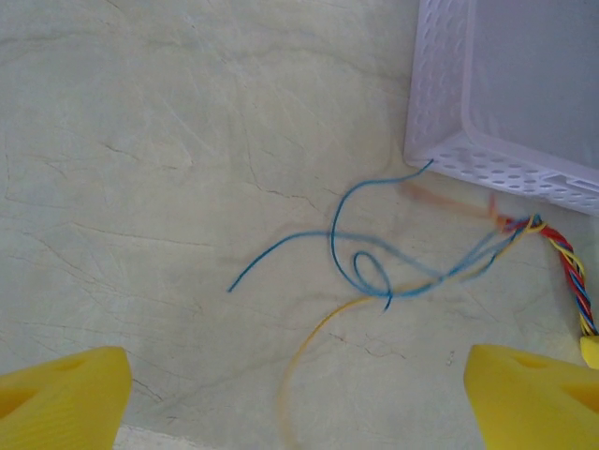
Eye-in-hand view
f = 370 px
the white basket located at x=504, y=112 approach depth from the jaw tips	26.5 cm.
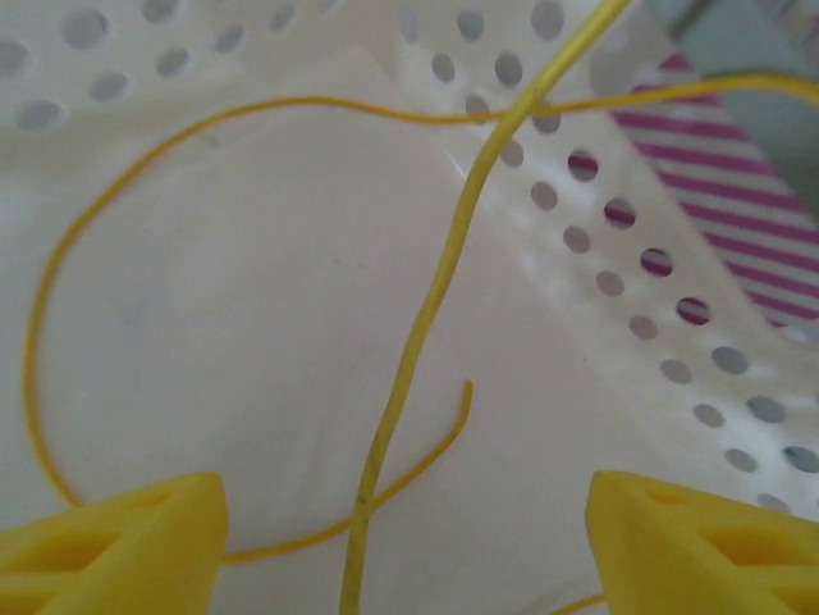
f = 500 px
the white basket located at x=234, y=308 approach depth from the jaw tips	4.4 cm.
